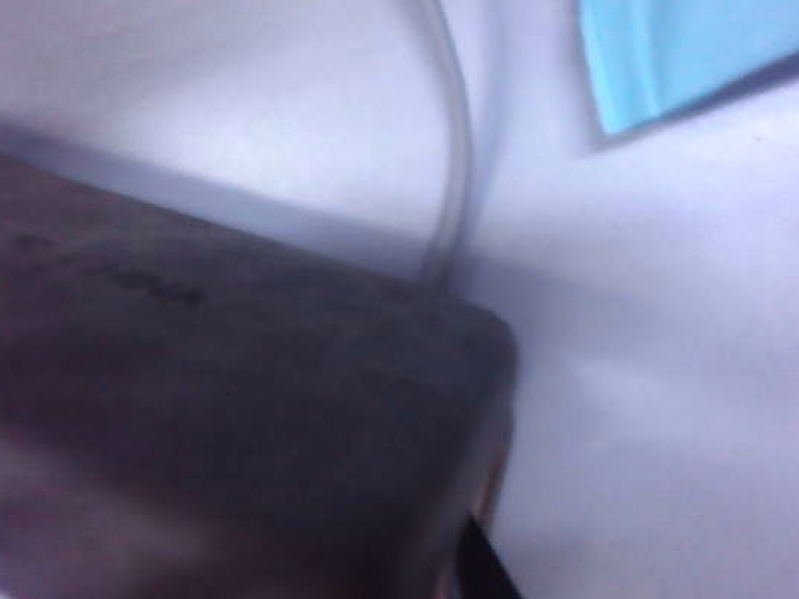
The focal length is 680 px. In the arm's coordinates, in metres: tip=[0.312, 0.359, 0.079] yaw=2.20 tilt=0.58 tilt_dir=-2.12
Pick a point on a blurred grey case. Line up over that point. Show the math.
Blurred grey case: at (210, 391)
Going straight down, the gripper lands at: (433, 421)
Offset right in the image ≈ -0.007 m
Offset up in the image ≈ 0.023 m
Image right, in the arm's axes = (cos(yaw), sin(yaw)) = (cos(2.20), sin(2.20)) = (-0.589, 0.808)
Image up, in the arm's axes = (-sin(yaw), cos(yaw)) = (-0.808, -0.589)
Move = offset right × image right + offset up × image up = -0.007 × (-0.589, 0.808) + 0.023 × (-0.808, -0.589) = (-0.014, -0.019) m
Goal = tip + move = (0.312, 0.359) + (-0.014, -0.019) = (0.298, 0.340) m
Distance to move = √((-0.014)² + (-0.019)²) = 0.024 m
Lined up before moving (within 0.02 m)? 0.024 ≥ 0.02, so no
